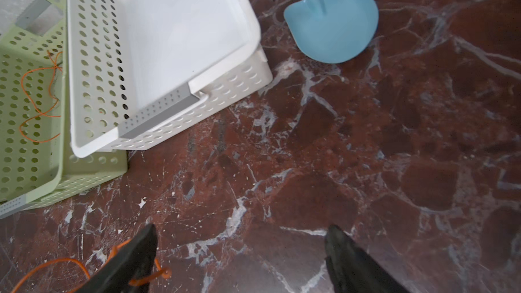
### What translation, sideways and vertical only, points the jaws at the white basket @ (168,58)?
9.7 centimeters to the left, then 3.9 centimeters up

### Say whether the marble @ (376,145) is less than 10 centimeters from the pincer tips.
no

### What's the straight-line gap from fingertip to the pale green perforated plastic basket @ (26,175)?
about 41.3 centimeters

